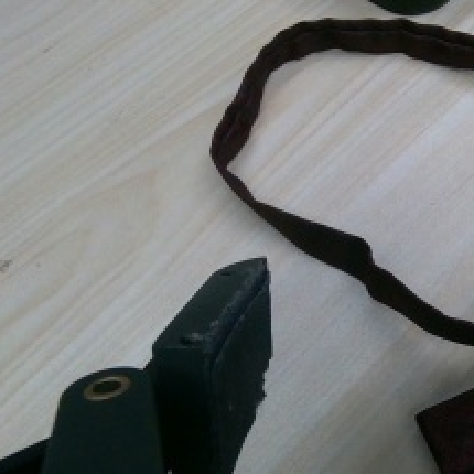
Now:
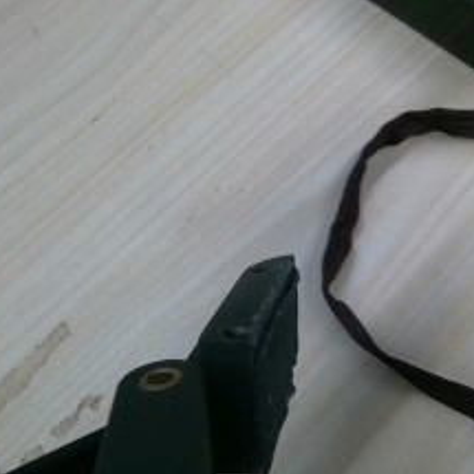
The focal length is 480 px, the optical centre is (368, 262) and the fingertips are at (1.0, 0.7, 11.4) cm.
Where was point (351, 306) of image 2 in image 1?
[245, 181]
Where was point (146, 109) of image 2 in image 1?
[91, 41]
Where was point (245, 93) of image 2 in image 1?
[176, 27]
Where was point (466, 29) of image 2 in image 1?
out of view
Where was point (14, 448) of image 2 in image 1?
out of view
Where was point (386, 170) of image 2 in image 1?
[289, 79]
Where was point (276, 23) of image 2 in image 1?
out of view
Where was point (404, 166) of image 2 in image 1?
[304, 75]
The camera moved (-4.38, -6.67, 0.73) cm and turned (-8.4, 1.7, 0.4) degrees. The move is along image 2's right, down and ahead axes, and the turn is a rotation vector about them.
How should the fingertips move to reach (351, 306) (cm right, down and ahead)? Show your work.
Match in image 1: (245, 181)
Lens distortion: small
Corrected for the turn = (245, 181) rotated by (8.4, -1.7, -0.4) degrees = (224, 106)
Shift in y = 106 - 306 = -200 px
Pixels from centre = 106 - 262 = -156 px
Depth = (focal length * move down - pixels from centre * move ahead) / shift = (480 * (-6.67) - (-156) * 0.73) / (-200) = (-3201.6 - (-113.88)) / (-200) = -3087.72 / (-200) = 15.4 cm
Right of the camera = (x - centre x) * depth / focal length = (351 - 368) * 15.4 / 480 = -0.5 cm
Down from the camera = (y - centre y) * depth / focal length = (306 - 262) * 15.4 / 480 = 1.4 cm
Offset = (right, down, depth) - fingertips = (-0.5, 1.4, 15.4) - (1.0, 0.7, 11.4) = (-1.5, 0.7, 4.0) cm
If I closed now, would that point be between the fingertips? no
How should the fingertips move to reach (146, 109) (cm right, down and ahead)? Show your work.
Match in image 1: (91, 41)
Lens distortion: small
Corrected for the turn = (91, 41) rotated by (8.4, -1.7, -0.4) degrees = (45, -54)
Shift in y = -54 - 109 = -163 px
Pixels from centre = -54 - 262 = -316 px
Depth = (focal length * move down - pixels from centre * move ahead) / shift = (480 * (-6.67) - (-316) * 0.73) / (-163) = (-3201.6 - (-230.68)) / (-163) = -2970.92 / (-163) = 18.2 cm
Right of the camera = (x - centre x) * depth / focal length = (146 - 368) * 18.2 / 480 = -8.4 cm
Down from the camera = (y - centre y) * depth / focal length = (109 - 262) * 18.2 / 480 = -5.8 cm
Offset = (right, down, depth) - fingertips = (-8.4, -5.8, 18.2) - (1.0, 0.7, 11.4) = (-9.4, -6.5, 6.8) cm
If I closed now, would that point be between the fingertips? no
